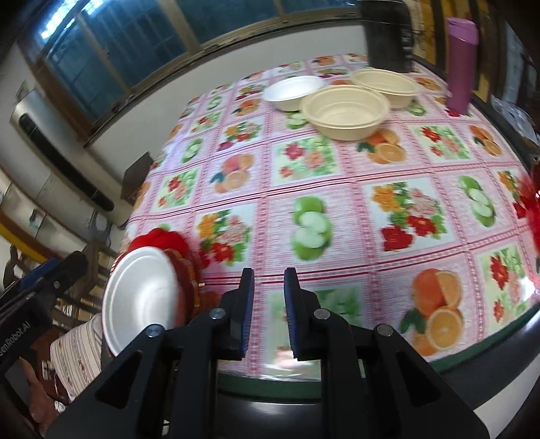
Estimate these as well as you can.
camera range to point <319, 265> (inches) ... 8
proximity winner point <271, 257> vs point <163, 62> ... point <271, 257>
estimated depth of point <106, 135> (inches) ... 51
deeper of point <258, 266> and point <180, 84> ... point <180, 84>
distance point <272, 239> to point <163, 62> (inches) ... 65
Euclidean point <319, 265>–point <271, 257> (inches) ... 2
point-to-point distance point <106, 135>–point <258, 266> (inches) ... 77
